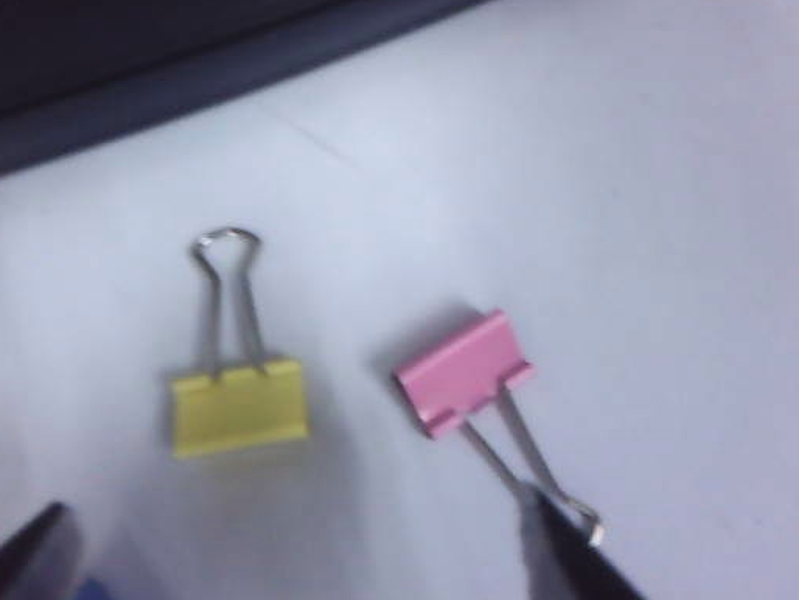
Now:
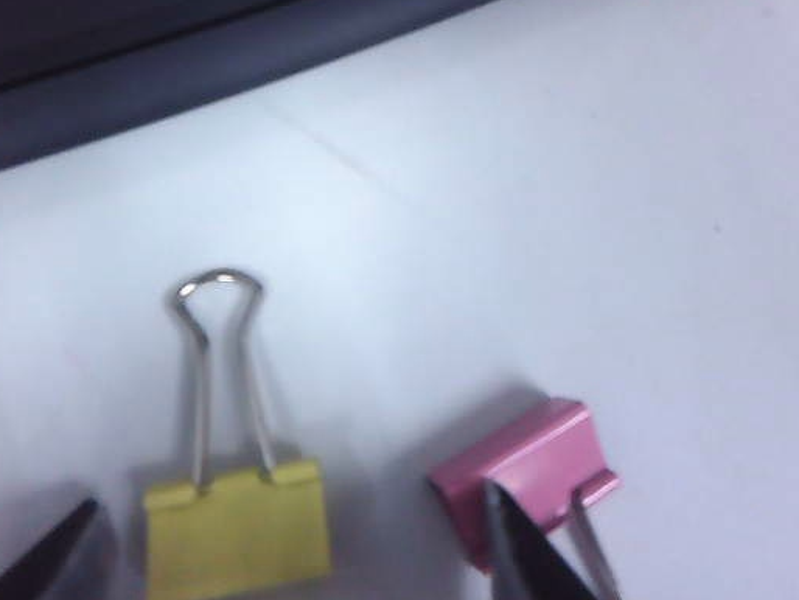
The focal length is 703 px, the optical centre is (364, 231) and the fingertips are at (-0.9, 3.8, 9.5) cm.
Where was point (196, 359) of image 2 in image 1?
[211, 292]
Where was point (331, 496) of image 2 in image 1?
[310, 384]
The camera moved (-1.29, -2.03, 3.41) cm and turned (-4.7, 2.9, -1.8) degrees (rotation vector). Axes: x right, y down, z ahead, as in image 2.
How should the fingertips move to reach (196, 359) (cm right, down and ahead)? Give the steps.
Match in image 1: (211, 292)
Lens distortion: small
Without the rotation = (211, 292) rotated by (4.7, -2.9, 1.8) degrees = (173, 229)
Parallax in y = 229 − 359 = -130 px
Pixels from centre = 229 − 231 = -2 px
Depth = (focal length × move down − pixels from centre × move ahead) ÷ parallax = (703 × (-2.03) − (-2) × 3.41) ÷ (-130) = (-1427.09 − (-6.82)) ÷ (-130) = -1420.27 ÷ (-130) = 10.9 cm
Right of the camera = (x − centre x) × depth ÷ focal length = (196 − 364) × 10.9 ÷ 703 = -2.6 cm
Down from the camera = (y − centre y) × depth ÷ focal length = (359 − 231) × 10.9 ÷ 703 = 2.0 cm
Offset = (right, down, depth) − fingertips = (-2.6, 2.0, 10.9) − (-0.9, 3.8, 9.5) = (-1.7, -1.8, 1.4) cm
Is that point where the fingertips would close? no
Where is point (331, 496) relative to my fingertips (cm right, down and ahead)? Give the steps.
Match in image 1: (310, 384)
Lens distortion: small
Without the rotation = (310, 384) rotated by (4.7, -2.9, 1.8) degrees = (271, 323)
Parallax in y = 323 − 496 = -173 px
Pixels from centre = 323 − 231 = 92 px
Depth = (focal length × move down − pixels from centre × move ahead) ÷ parallax = (703 × (-2.03) − 92 × 3.41) ÷ (-173) = (-1427.09 − 313.72) ÷ (-173) = -1740.81 ÷ (-173) = 10.1 cm
Right of the camera = (x − centre x) × depth ÷ focal length = (331 − 364) × 10.1 ÷ 703 = -0.5 cm
Down from the camera = (y − centre y) × depth ÷ focal length = (496 − 231) × 10.1 ÷ 703 = 3.8 cm
Offset = (right, down, depth) − fingertips = (-0.5, 3.8, 10.1) − (-0.9, 3.8, 9.5) = (0.4, 0.0, 0.6) cm
Is that point where the fingertips would close? maybe
